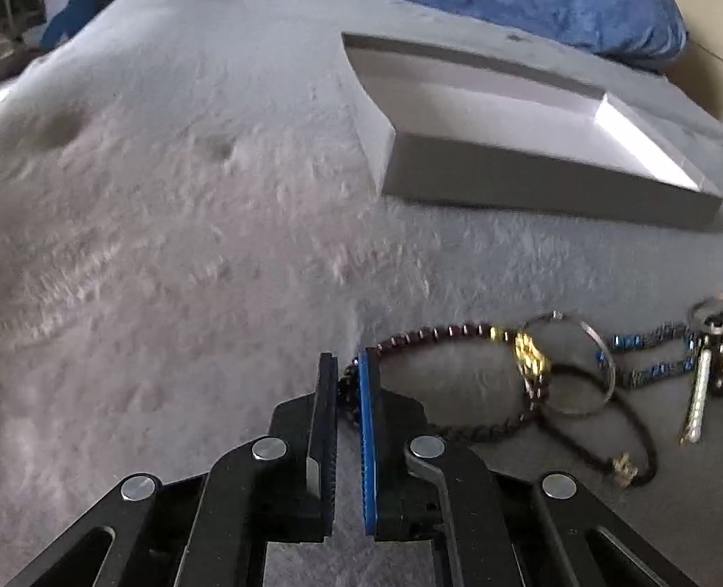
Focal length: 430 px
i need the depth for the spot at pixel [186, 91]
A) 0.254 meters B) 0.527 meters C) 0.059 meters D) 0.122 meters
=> A) 0.254 meters
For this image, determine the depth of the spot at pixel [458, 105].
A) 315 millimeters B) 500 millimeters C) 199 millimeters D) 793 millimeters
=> A) 315 millimeters
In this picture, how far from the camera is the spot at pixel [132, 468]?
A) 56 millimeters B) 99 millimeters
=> B) 99 millimeters
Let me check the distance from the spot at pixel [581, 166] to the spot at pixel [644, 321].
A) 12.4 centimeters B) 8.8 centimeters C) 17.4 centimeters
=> B) 8.8 centimeters
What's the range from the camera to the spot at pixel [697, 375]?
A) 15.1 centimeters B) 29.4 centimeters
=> A) 15.1 centimeters
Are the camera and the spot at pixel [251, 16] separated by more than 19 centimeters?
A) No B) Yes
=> B) Yes
